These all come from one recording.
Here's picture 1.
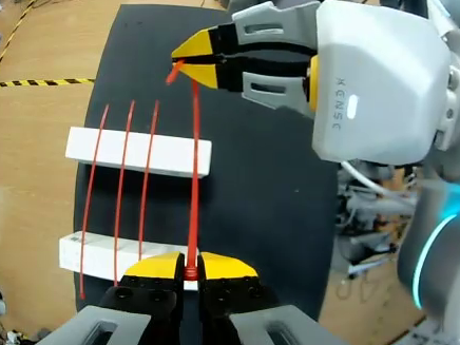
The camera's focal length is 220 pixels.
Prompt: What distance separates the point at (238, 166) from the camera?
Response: Looks like 53.3 cm.

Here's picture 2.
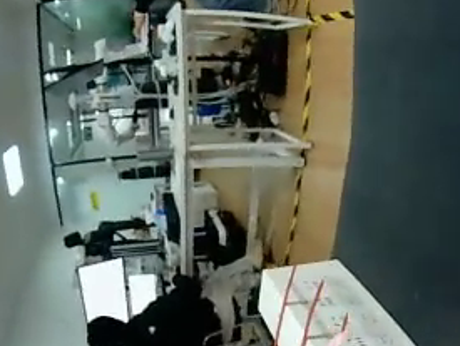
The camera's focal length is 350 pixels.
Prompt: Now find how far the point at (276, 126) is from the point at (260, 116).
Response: Roughly 26.2 cm in a straight line.

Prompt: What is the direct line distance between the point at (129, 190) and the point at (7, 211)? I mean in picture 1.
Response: Close to 136.4 cm.

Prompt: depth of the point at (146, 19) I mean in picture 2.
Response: It's 191.2 cm away.

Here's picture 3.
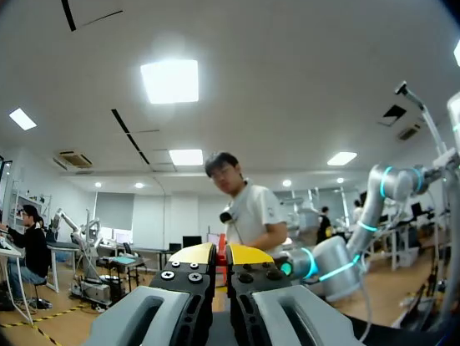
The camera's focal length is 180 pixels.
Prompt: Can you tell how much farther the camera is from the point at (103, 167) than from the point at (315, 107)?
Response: 114.3 cm more distance.

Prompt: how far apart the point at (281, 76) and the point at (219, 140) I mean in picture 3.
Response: Roughly 149.3 cm in a straight line.

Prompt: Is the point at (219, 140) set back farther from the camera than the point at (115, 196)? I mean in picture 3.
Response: No.

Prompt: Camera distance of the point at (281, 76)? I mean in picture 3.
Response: 170.7 cm.

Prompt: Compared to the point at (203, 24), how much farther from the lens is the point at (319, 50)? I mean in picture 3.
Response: The point at (319, 50) is 23.0 cm farther back.

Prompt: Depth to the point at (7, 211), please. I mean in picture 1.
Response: About 92.7 cm.

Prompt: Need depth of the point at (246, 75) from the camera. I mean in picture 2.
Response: 278.6 cm from the camera.

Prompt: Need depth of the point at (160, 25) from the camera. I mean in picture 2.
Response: Around 186.9 cm.

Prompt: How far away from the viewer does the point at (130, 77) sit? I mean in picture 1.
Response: I'd say 49.0 cm.

